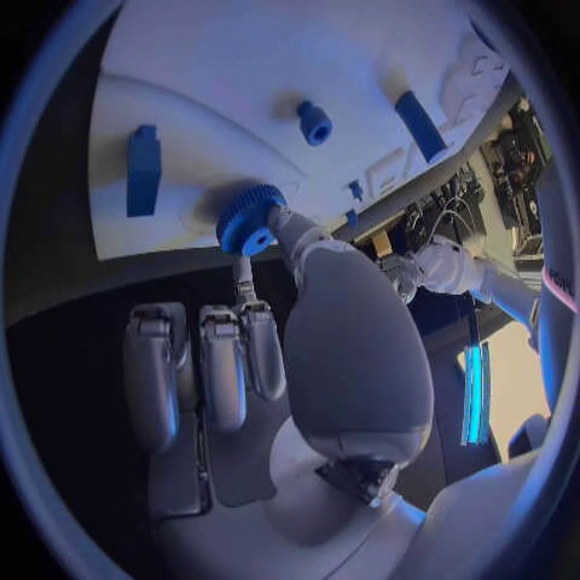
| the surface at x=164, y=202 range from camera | 8cm |
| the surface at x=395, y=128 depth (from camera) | 10cm |
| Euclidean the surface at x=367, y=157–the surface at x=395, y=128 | 4cm |
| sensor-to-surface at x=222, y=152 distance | 7cm |
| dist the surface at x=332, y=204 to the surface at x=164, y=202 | 21cm |
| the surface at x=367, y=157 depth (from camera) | 13cm |
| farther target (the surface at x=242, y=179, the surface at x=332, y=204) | the surface at x=332, y=204 |
